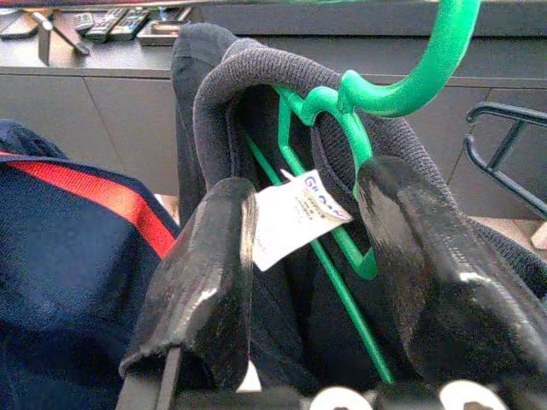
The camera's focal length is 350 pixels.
Operator: The white label at (295, 218) is it farther from camera than the point at (364, 148)?
Robot: Yes
Operator: The point at (310, 109) is it farther from camera than the point at (384, 258)?
Robot: Yes
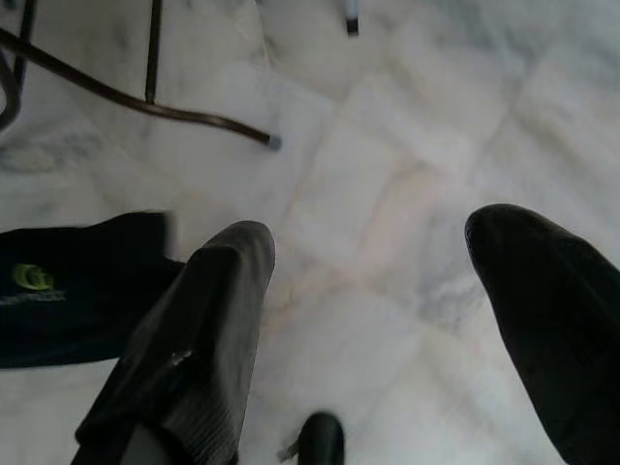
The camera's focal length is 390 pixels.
Operator: The tiled floor at (407, 146) is it farther from camera than the point at (544, 223)?
Robot: Yes
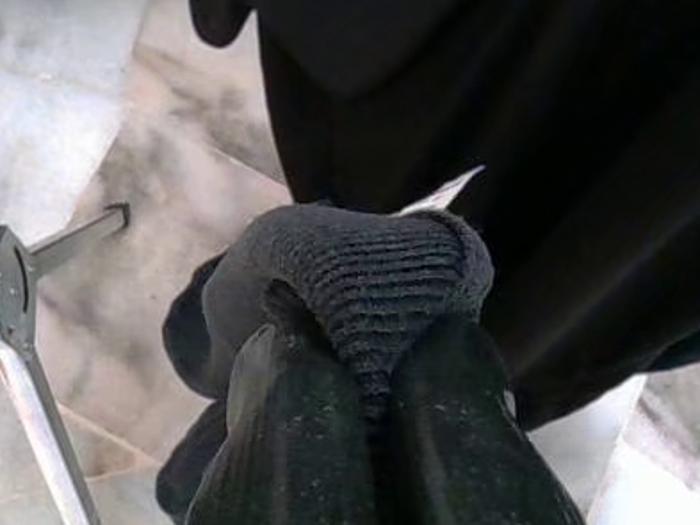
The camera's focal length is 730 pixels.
Operator: The point at (118, 230) is it farther from camera than the point at (460, 456)?
Robot: Yes
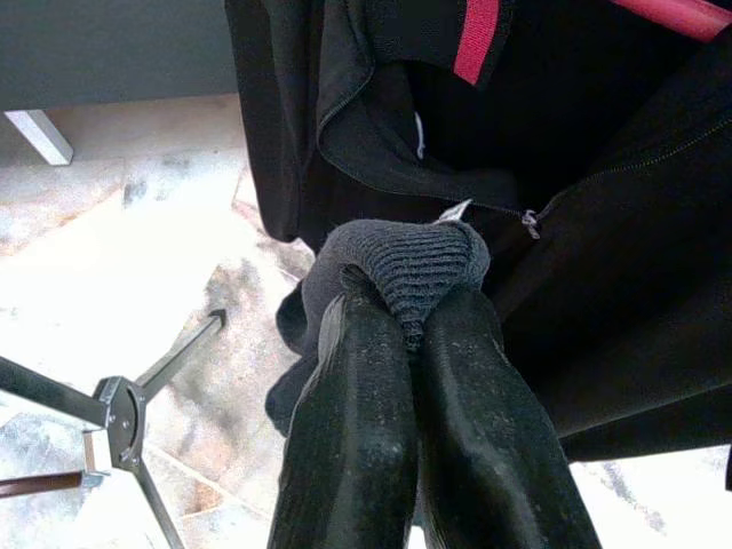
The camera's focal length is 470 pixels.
Operator: The grey cuff at (418, 269) is it farther from camera than the point at (102, 238)?
Robot: No
